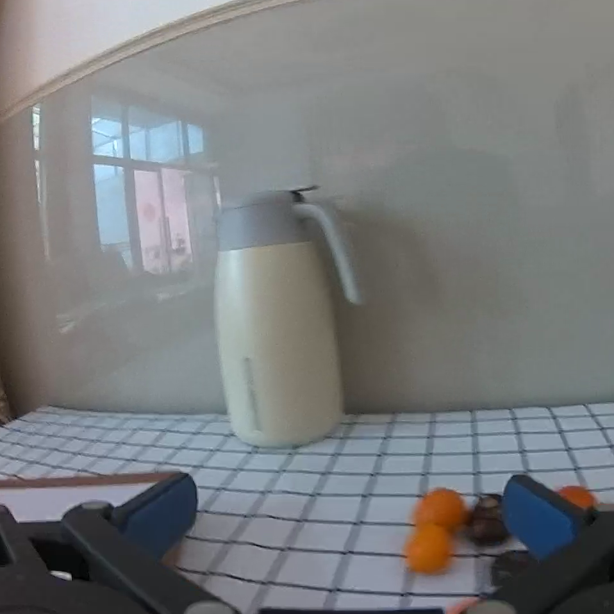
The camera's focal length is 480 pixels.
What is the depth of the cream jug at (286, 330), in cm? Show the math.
Actual span ~ 27.2 cm
Endpoints: (286, 191), (286, 447)
Apparent span = 447 - 191 = 256 px
Distance from the camera = focal length * actual span / apparent span = 480 * 27.2 / 256 = 51.0 cm
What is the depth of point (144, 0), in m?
0.532
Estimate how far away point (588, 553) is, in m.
0.069
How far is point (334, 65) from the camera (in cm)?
50.6
